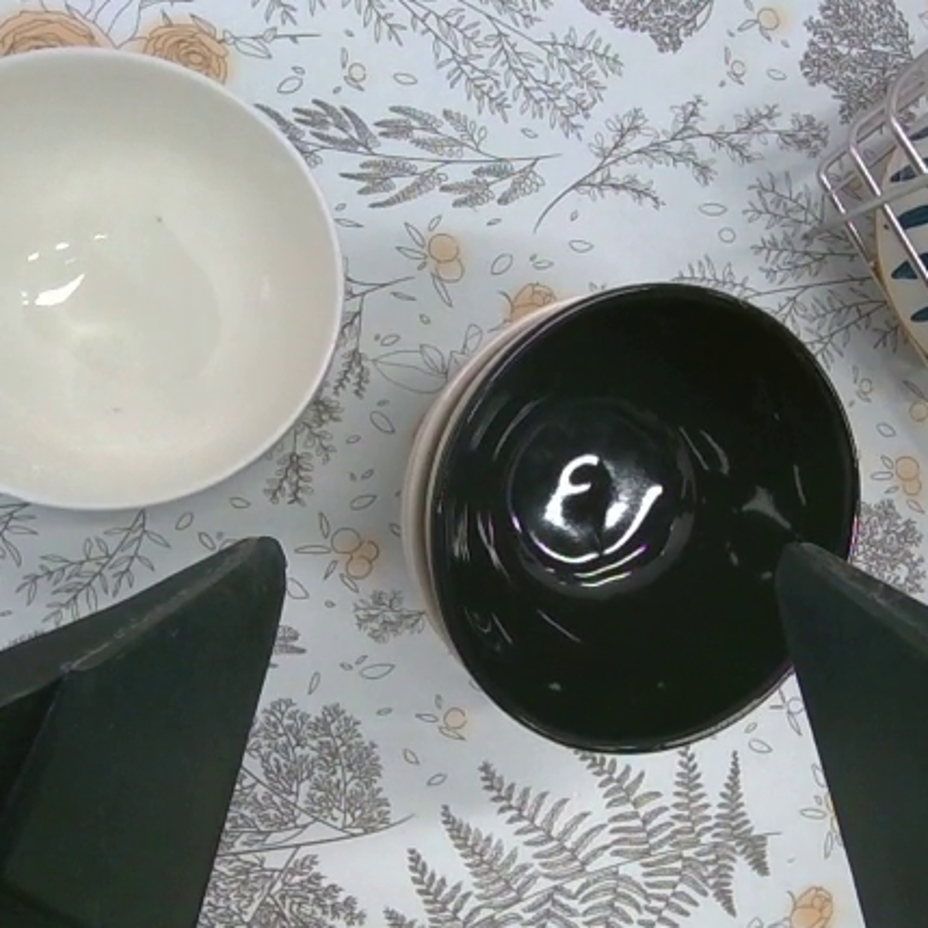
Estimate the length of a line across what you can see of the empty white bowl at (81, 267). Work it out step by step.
Real size ≈ 11.7 cm
Opposite edges: (102, 50), (102, 509)
Size in the image = 509 − 50 = 459 px
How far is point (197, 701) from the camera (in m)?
0.12
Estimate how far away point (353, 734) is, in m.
0.28
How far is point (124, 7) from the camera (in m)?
0.28
